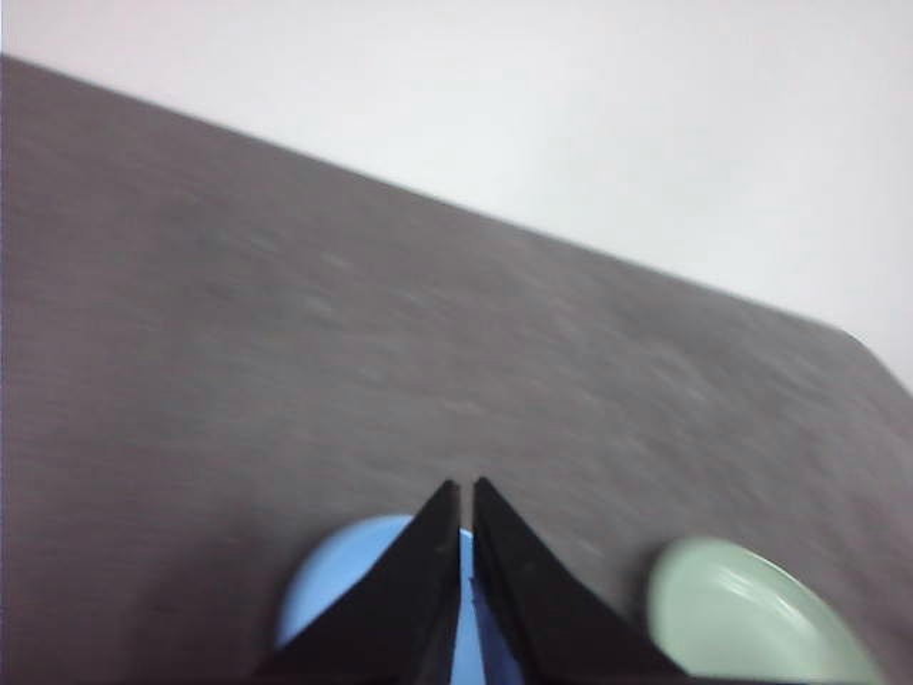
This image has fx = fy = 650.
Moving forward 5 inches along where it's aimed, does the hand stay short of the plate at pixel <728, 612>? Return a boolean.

True

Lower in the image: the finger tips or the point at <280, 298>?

The finger tips

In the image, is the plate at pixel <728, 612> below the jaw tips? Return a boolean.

True

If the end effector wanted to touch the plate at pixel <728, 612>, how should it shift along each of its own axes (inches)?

7.4 inches right, 10.8 inches down, 10.5 inches forward

